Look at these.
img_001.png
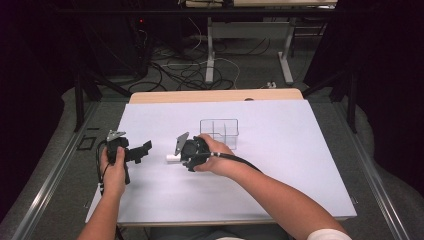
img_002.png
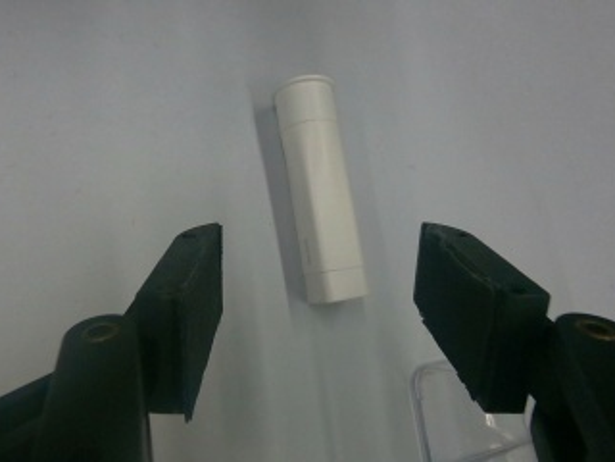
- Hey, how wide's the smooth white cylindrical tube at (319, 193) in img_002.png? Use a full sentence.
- For the smooth white cylindrical tube at (319, 193) in img_002.png, the width is 2.2 cm.
